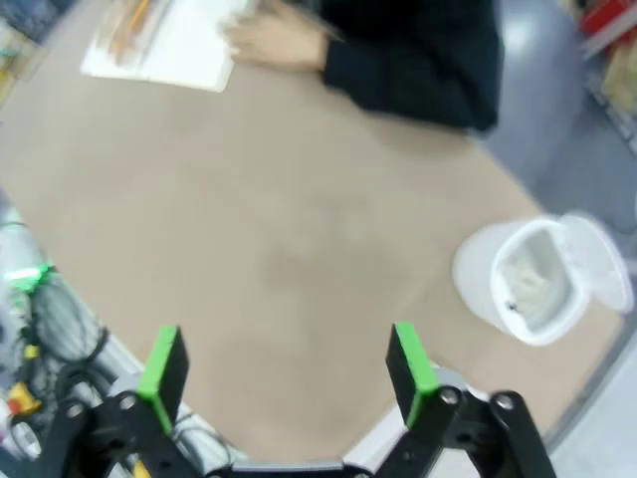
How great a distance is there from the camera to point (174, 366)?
0.381 ft

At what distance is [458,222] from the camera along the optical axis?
489mm

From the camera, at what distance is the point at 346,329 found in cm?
49.8

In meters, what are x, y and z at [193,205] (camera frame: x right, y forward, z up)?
(-0.181, 0.501, 0.061)

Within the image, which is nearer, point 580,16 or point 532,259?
point 532,259

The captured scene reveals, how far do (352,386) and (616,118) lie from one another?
1.845 m

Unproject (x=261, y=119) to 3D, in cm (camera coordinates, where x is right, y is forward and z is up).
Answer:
(-8.2, 49.3, 18.2)

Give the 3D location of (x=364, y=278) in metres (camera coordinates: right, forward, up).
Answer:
(0.063, 0.495, -0.042)

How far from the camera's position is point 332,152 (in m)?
0.492

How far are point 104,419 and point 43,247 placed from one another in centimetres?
61.0

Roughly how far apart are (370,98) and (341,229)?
183 millimetres

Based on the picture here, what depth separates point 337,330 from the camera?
498mm

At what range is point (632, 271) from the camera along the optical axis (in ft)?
2.451

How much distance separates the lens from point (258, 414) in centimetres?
50.5

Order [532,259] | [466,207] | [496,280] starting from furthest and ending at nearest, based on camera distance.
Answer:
[466,207], [532,259], [496,280]

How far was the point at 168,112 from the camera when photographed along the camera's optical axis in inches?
19.58

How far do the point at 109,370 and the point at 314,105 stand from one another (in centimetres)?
66.4

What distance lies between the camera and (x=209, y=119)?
0.496 meters

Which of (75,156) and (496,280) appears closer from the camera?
(496,280)

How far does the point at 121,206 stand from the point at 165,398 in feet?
1.616

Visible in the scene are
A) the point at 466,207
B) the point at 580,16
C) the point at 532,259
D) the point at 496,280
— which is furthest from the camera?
the point at 580,16

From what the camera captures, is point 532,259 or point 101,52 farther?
point 101,52

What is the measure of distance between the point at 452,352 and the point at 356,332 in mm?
146
